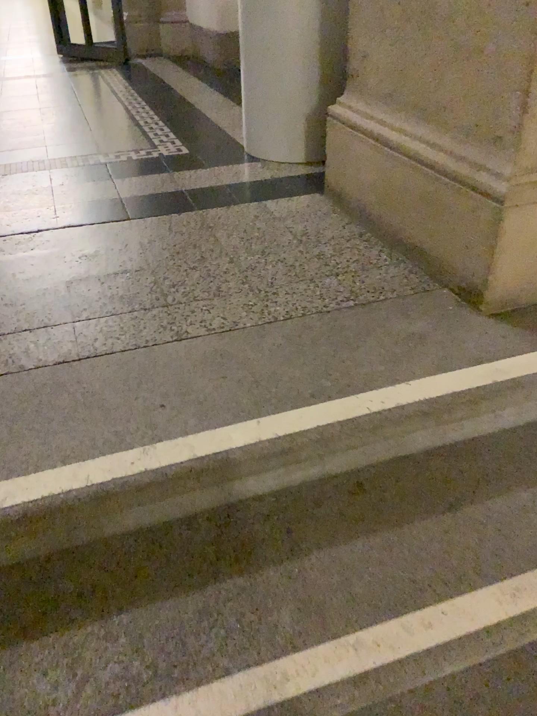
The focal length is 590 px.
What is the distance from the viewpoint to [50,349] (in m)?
1.19

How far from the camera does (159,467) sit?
2.93ft

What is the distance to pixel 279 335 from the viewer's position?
121 cm

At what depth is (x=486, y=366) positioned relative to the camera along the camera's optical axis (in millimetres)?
1085

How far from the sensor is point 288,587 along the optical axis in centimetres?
90

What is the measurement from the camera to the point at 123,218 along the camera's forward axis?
180 centimetres

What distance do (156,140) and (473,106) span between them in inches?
69.0

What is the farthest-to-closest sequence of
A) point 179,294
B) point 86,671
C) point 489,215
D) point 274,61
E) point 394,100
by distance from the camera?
point 274,61
point 394,100
point 179,294
point 489,215
point 86,671

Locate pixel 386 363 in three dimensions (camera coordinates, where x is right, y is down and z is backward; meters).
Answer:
(0.22, 0.03, -1.12)

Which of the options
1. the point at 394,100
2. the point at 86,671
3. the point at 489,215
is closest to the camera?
the point at 86,671

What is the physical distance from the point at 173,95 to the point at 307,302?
9.12ft

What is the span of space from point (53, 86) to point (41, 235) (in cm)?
263

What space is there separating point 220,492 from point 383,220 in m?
0.89

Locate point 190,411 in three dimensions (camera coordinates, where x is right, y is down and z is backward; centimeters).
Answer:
(-13, 10, -101)

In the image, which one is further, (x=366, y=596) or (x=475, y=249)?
(x=475, y=249)

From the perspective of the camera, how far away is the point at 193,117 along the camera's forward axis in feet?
9.86

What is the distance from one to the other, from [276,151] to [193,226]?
2.02ft

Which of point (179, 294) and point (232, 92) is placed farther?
point (232, 92)

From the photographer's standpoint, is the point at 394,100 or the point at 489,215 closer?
the point at 489,215

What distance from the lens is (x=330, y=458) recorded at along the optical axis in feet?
3.46

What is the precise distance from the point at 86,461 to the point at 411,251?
3.08 ft

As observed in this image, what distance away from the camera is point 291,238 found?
1.63m

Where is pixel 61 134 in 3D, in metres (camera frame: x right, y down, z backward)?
(-0.96, -1.00, -2.76)
